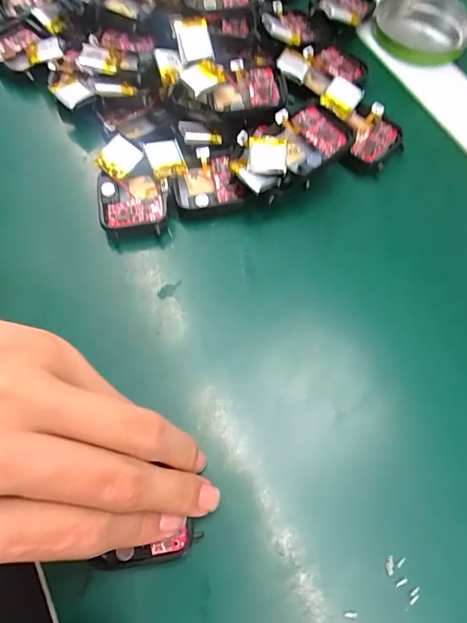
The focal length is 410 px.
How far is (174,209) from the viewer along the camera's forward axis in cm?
22.9

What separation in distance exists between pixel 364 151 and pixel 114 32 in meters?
0.16

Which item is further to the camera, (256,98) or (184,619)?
(256,98)

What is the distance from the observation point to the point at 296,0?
310 millimetres

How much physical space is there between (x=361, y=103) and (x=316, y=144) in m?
0.06

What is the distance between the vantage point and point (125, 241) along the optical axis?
0.750ft

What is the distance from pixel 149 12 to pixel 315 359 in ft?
1.54

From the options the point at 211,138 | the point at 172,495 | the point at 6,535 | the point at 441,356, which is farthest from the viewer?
the point at 441,356

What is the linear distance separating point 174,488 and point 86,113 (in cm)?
23.0

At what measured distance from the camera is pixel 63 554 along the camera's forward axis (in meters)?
0.12

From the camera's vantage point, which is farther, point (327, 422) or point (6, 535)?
point (327, 422)

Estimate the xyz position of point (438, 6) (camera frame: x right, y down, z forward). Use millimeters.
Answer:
(142, -210, 305)

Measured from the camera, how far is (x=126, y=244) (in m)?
0.23

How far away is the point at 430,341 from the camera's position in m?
0.58

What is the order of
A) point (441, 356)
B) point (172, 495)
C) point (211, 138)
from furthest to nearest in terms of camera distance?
point (441, 356) > point (211, 138) > point (172, 495)

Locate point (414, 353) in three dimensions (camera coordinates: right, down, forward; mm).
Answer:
(257, 62, 588)

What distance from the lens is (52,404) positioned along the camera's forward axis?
0.12 m

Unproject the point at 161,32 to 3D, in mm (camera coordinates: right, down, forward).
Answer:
(-43, -166, 261)

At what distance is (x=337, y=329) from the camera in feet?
1.96

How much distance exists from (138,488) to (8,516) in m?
0.04

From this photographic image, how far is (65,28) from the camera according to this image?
281 mm

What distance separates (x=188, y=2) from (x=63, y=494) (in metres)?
0.27

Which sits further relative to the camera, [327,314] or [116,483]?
[327,314]
